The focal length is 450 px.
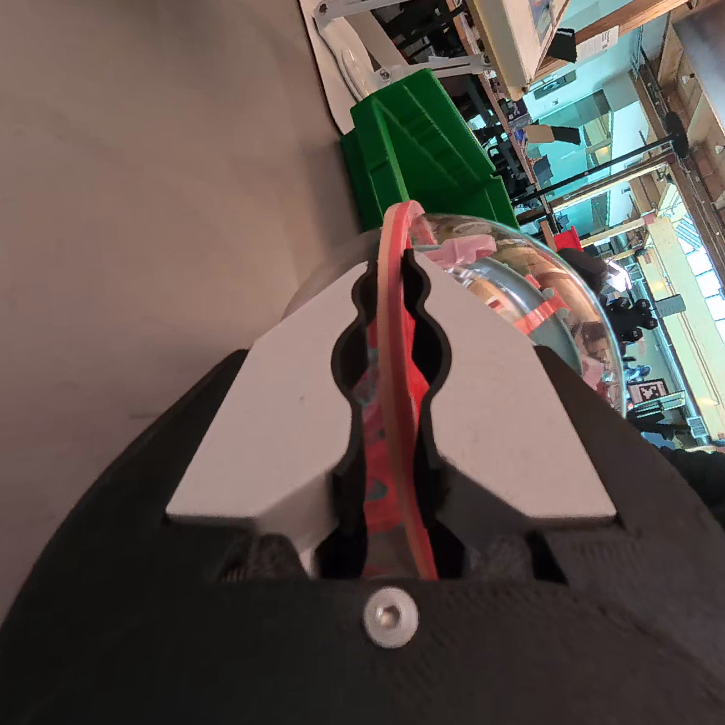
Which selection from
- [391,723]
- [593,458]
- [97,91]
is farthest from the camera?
[97,91]

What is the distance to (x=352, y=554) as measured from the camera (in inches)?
5.72

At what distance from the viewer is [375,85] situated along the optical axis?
522 millimetres

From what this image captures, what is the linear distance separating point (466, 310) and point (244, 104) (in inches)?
10.24

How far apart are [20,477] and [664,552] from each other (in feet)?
0.515

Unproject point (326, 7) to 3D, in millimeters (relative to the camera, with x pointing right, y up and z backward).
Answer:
(-35, 353, -402)

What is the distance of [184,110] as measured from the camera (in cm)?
23.3

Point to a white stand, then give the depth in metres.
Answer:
[338,45], 0.453 metres

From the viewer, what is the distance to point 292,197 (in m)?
0.303

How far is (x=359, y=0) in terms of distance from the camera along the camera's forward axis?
1.267 feet

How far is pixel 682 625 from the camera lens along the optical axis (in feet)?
0.176

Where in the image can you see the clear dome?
(523,293)

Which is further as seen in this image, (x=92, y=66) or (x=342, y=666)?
(x=92, y=66)

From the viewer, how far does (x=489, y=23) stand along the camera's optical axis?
37.7cm

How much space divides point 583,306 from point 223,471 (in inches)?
6.35

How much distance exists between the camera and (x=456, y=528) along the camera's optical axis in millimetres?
75

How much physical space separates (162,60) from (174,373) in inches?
6.80

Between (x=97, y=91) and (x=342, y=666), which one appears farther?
(x=97, y=91)

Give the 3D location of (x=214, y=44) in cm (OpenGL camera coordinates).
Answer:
(-9.5, 20.8, -27.1)
